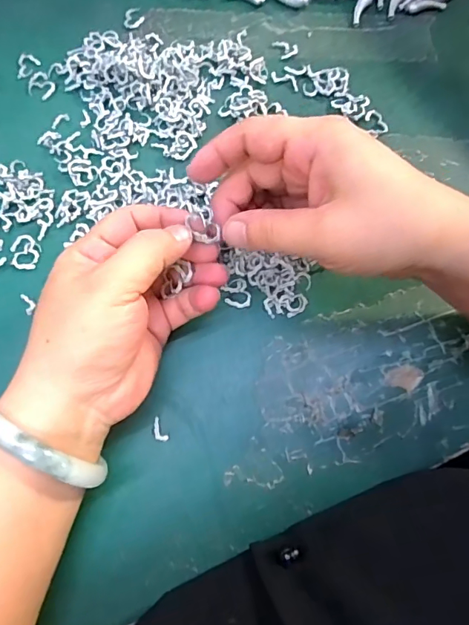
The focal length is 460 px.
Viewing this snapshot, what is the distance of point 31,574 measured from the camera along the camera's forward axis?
19.6 cm

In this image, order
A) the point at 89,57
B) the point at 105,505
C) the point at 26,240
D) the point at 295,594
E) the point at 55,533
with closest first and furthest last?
1. the point at 295,594
2. the point at 55,533
3. the point at 105,505
4. the point at 26,240
5. the point at 89,57

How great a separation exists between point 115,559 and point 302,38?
1.190 ft

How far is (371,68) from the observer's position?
1.083 ft

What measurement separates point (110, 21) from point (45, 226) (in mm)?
174

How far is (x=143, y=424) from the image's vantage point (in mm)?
258

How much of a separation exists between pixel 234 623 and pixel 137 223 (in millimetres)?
178

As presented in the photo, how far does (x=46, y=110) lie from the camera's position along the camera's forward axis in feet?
1.042

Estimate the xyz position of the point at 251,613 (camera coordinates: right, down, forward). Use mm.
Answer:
(6, 115, 184)

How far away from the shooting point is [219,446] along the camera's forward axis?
0.852 ft

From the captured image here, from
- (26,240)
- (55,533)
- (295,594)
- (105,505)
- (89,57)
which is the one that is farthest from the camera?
(89,57)

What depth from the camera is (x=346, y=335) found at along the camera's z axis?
0.280 meters

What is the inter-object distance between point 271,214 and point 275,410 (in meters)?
0.113

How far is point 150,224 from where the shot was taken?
23.3cm

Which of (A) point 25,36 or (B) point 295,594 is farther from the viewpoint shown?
(A) point 25,36

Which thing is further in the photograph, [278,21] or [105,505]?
[278,21]

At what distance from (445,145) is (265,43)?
0.150 metres

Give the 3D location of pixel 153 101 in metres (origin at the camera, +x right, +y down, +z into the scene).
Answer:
(-0.057, -0.148, 0.315)

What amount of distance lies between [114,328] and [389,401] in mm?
163

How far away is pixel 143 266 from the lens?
20.5 centimetres

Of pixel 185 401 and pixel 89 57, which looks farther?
pixel 89 57

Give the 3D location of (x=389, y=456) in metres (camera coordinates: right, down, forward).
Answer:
(0.085, 0.079, 0.261)

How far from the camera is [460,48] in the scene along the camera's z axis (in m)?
0.337
